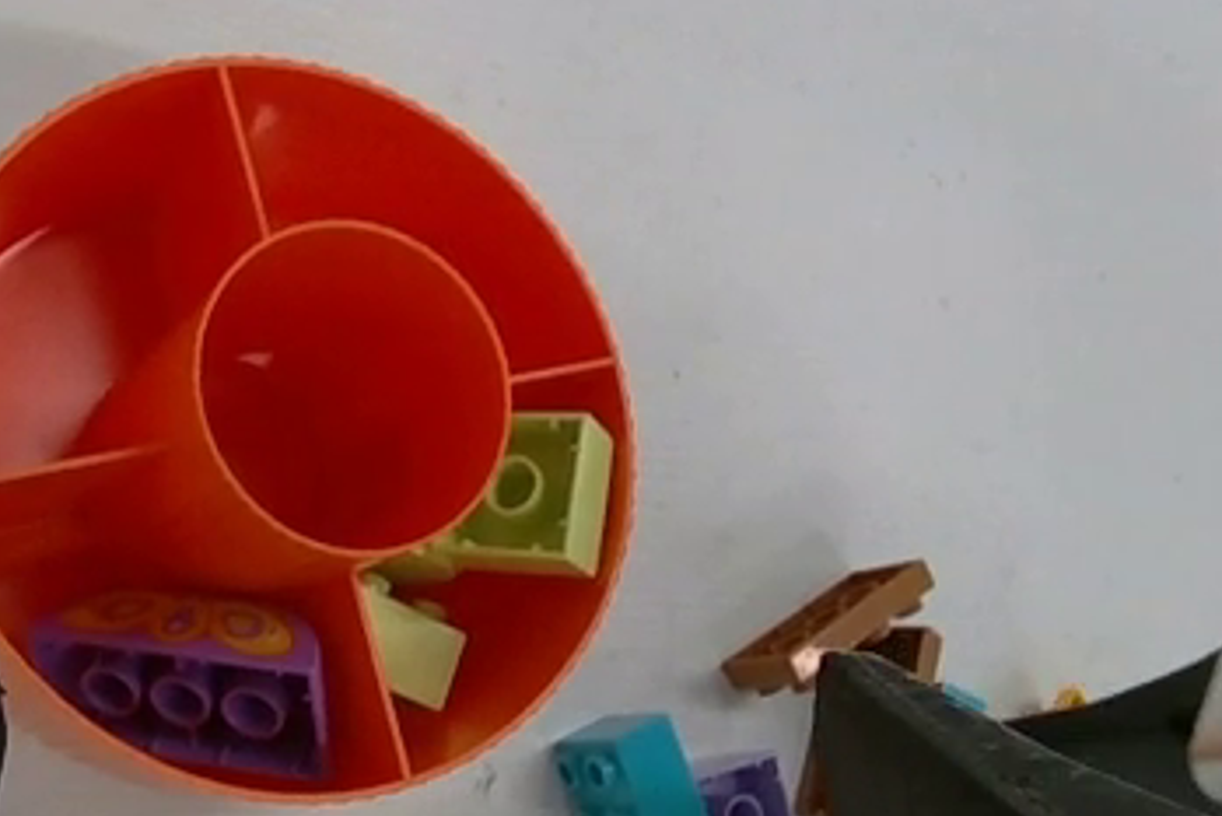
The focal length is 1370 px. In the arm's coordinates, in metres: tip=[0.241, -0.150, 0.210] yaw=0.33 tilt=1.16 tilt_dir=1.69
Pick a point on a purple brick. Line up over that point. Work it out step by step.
Purple brick: pixel (740, 786)
Spot straight below the gripper: (138, 752)
Offset right in the picture ≈ 0.190 m
Offset up in the picture ≈ -0.001 m
Picture right, in the arm's axes = (cos(yaw), sin(yaw)) = (cos(0.33), sin(0.33)) = (0.946, 0.324)
Picture up, in the arm's axes = (-sin(yaw), cos(yaw)) = (-0.324, 0.946)
Move = offset right × picture right + offset up × picture up = 0.190 × (0.946, 0.324) + (-0.001) × (-0.324, 0.946) = (0.180, 0.061) m
New position = tip + move = (0.241, -0.150) + (0.180, 0.061) = (0.421, -0.089) m
Distance to move = √(0.180² + 0.061²) = 0.190 m
Lined up before moving (within 0.02 m)? 0.190 ≥ 0.02, so no
